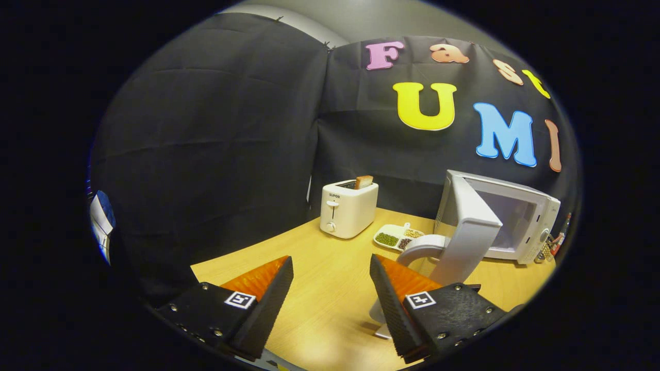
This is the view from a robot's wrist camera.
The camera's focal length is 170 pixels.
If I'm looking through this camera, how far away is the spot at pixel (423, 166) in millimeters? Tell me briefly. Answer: The depth is 642 mm.
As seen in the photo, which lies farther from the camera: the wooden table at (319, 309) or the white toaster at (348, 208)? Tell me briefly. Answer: That's the white toaster.
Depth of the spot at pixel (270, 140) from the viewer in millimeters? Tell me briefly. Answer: Around 667 mm.
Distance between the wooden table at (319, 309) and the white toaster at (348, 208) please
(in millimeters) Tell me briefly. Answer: Close to 266 mm.
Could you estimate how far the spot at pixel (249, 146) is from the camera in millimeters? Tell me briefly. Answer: Looks like 604 mm.
